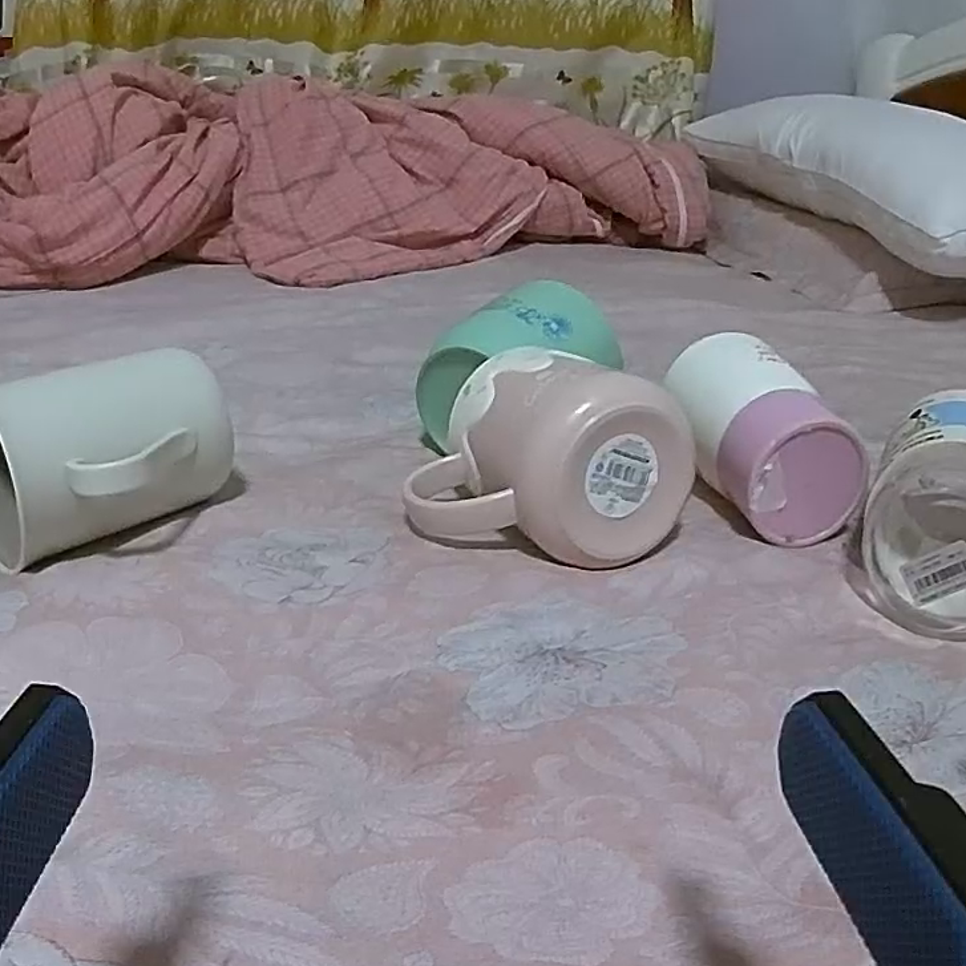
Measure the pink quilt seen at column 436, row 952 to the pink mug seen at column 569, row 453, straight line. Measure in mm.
200

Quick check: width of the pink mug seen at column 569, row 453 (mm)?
106

